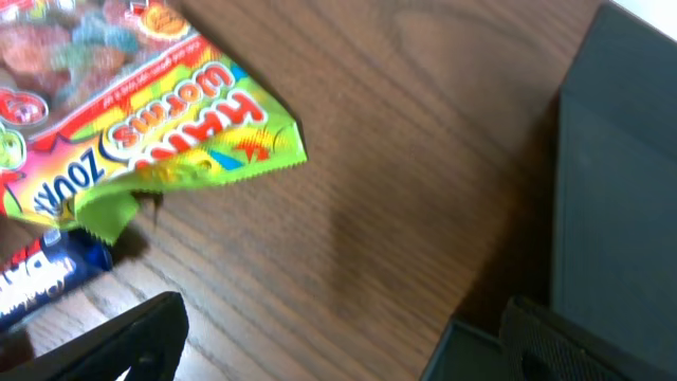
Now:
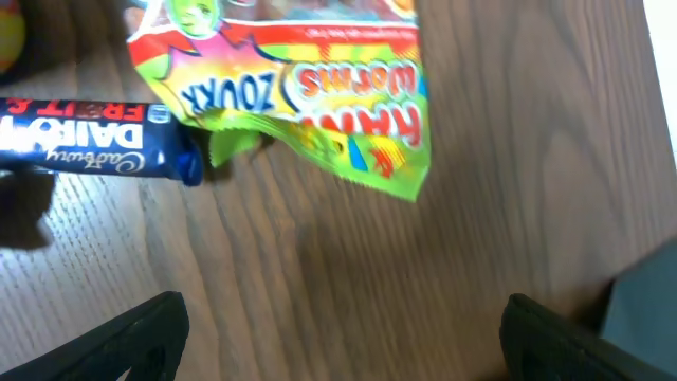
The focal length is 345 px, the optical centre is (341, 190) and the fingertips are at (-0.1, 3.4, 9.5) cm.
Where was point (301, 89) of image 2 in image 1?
[122, 143]
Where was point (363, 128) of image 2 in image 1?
[195, 137]
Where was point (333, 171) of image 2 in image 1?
[213, 184]
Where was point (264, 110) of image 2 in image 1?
[98, 179]
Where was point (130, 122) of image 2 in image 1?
[33, 254]
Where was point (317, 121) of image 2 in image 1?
[150, 157]
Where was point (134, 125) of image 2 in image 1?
[37, 254]
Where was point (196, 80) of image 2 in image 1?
[35, 193]
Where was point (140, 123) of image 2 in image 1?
[39, 250]
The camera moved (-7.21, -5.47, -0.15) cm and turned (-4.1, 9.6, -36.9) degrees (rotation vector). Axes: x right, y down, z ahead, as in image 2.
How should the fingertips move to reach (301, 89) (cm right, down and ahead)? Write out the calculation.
In image 1: (122, 143)
Lens distortion: small
With the camera's turn undone = (122, 143) rotated by (4.1, -9.6, 36.9) degrees = (123, -49)
Disparity in x = 123 - 301 = -178 px
Pixels from centre = 123 - 341 = -218 px
Depth = (focal length * move right - pixels from centre * move ahead) / disparity = (345 * (-7.21) - (-218) * (-0.15)) / (-178) = (-2487.45 - 32.7) / (-178) = -2520.15 / (-178) = 14.2 cm
Right of the camera = (x - centre x) * depth / focal length = (301 - 341) * 14.2 / 345 = -1.6 cm
Down from the camera = (y - centre y) * depth / focal length = (89 - 190) * 14.2 / 345 = -4.2 cm
From the fingertips = (right, down, depth) - fingertips = (-1.6, -4.2, 14.2) - (-0.1, 3.4, 9.5) = (-1.5, -7.6, 4.7) cm
Between the fingers? no
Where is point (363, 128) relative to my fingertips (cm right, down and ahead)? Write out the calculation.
In image 1: (195, 137)
Lens distortion: small
With the camera's turn undone = (195, 137) rotated by (4.1, -9.6, 36.9) degrees = (199, 3)
Disparity in x = 199 - 363 = -164 px
Pixels from centre = 199 - 341 = -142 px
Depth = (focal length * move right - pixels from centre * move ahead) / disparity = (345 * (-7.21) - (-142) * (-0.15)) / (-164) = (-2487.45 - 21.3) / (-164) = -2508.75 / (-164) = 15.3 cm
Right of the camera = (x - centre x) * depth / focal length = (363 - 341) * 15.3 / 345 = 1.0 cm
Down from the camera = (y - centre y) * depth / focal length = (128 - 190) * 15.3 / 345 = -2.7 cm
From the fingertips = (right, down, depth) - fingertips = (1.0, -2.7, 15.3) - (-0.1, 3.4, 9.5) = (1.1, -6.1, 5.8) cm
Between the fingers? no
